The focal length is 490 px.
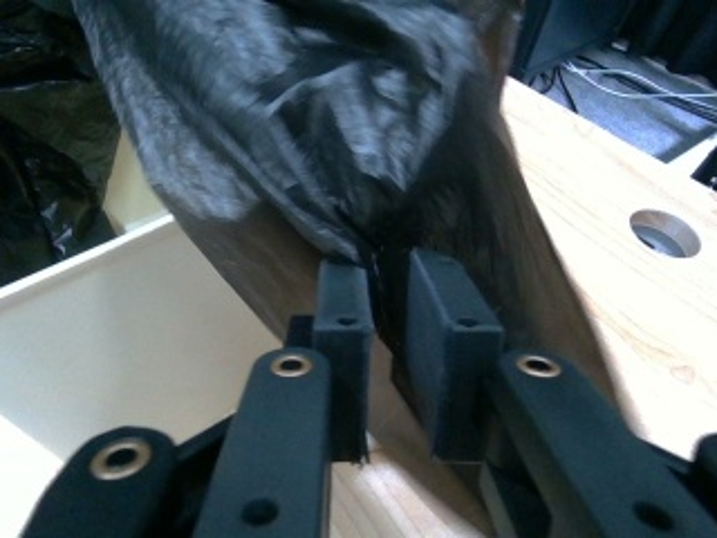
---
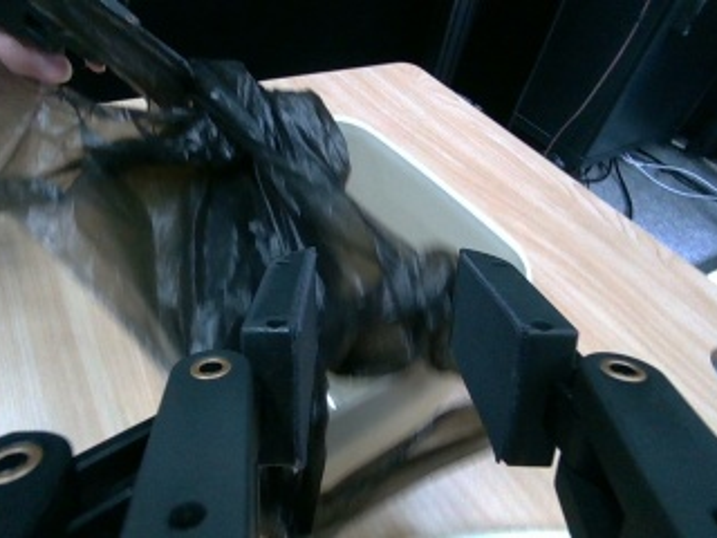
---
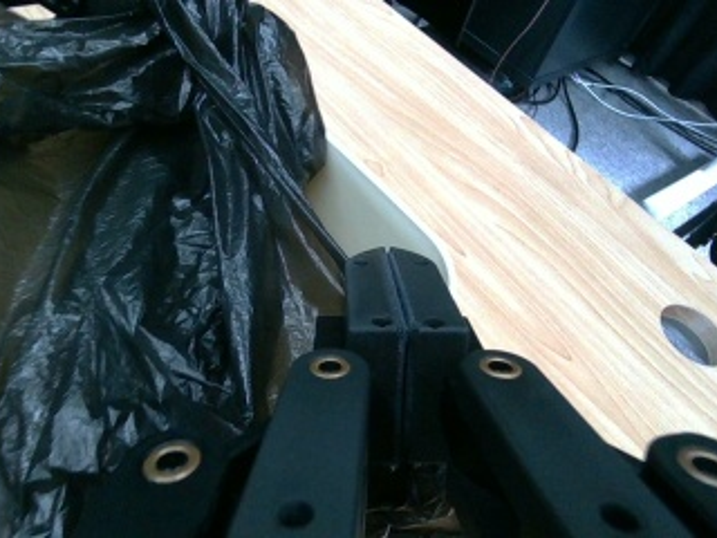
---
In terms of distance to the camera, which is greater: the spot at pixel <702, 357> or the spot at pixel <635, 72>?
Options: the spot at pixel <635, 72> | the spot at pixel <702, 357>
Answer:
the spot at pixel <635, 72>
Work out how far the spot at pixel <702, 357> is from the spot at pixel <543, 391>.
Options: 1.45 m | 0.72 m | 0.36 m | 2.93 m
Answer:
0.36 m
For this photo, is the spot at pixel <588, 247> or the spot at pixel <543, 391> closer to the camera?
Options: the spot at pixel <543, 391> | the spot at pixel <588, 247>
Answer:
the spot at pixel <543, 391>
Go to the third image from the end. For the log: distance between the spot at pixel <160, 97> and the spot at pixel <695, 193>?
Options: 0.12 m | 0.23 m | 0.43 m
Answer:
0.43 m
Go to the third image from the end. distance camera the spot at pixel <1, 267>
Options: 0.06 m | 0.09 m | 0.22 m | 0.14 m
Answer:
0.22 m
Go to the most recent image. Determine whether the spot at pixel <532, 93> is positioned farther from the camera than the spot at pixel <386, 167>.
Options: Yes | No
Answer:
Yes
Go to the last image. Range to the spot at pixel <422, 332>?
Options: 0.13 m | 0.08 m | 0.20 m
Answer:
0.08 m
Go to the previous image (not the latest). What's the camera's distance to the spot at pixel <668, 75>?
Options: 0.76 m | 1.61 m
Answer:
1.61 m
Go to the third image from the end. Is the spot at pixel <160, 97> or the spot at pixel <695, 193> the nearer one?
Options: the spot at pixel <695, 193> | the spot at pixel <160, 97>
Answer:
the spot at pixel <160, 97>
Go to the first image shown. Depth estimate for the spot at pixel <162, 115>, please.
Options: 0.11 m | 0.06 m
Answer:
0.11 m
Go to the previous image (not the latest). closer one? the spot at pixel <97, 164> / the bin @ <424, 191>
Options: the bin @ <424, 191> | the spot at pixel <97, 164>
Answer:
the spot at pixel <97, 164>
